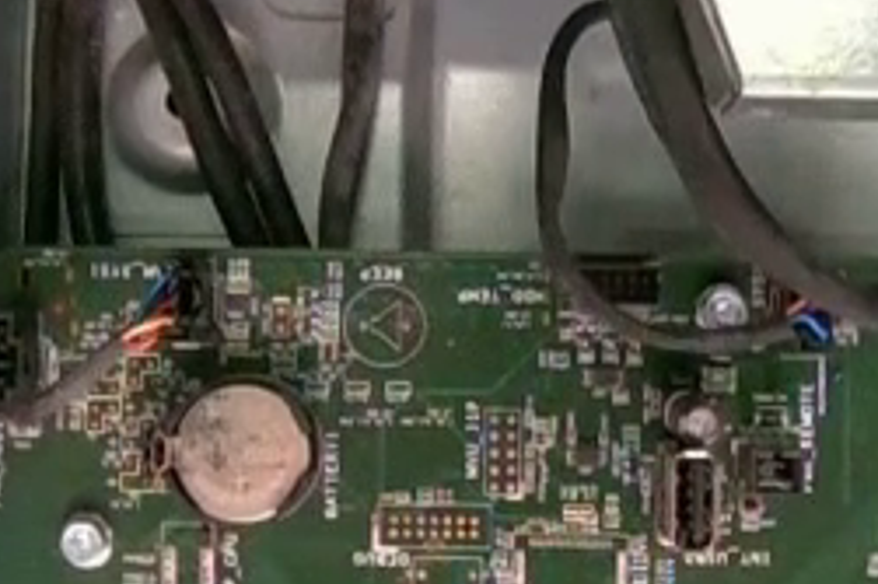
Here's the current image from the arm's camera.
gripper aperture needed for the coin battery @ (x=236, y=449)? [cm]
2.1

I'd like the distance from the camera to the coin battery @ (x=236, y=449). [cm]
20.1

